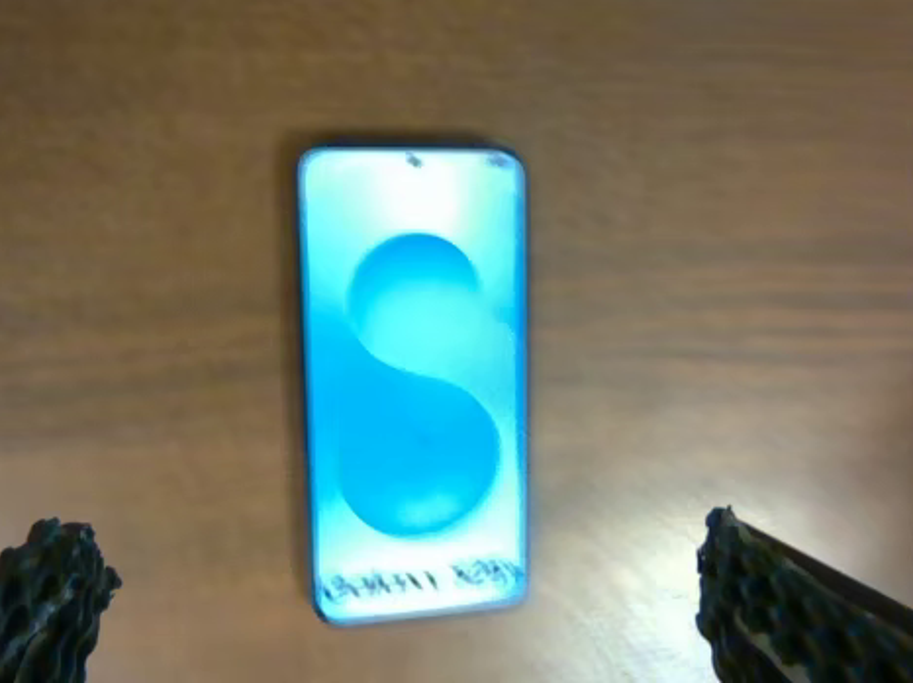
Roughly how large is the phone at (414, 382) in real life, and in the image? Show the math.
Real size ≈ 16.0 cm
Opposite edges: (411, 146), (417, 614)
Size in pixels = √((417 - 411)² + (614 - 146)²) = 468 px
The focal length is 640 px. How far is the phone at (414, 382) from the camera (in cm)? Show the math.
Depth = focal length × real size / size in pixels = 640 × 16.0 / 468 = 21.9 cm
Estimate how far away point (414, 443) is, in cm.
21.4
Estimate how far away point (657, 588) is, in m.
0.243
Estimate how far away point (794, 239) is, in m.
0.241
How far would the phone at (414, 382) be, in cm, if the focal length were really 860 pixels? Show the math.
Depth = focal length × real size / size in pixels = 860 × 16.0 / 468 = 29.4 cm
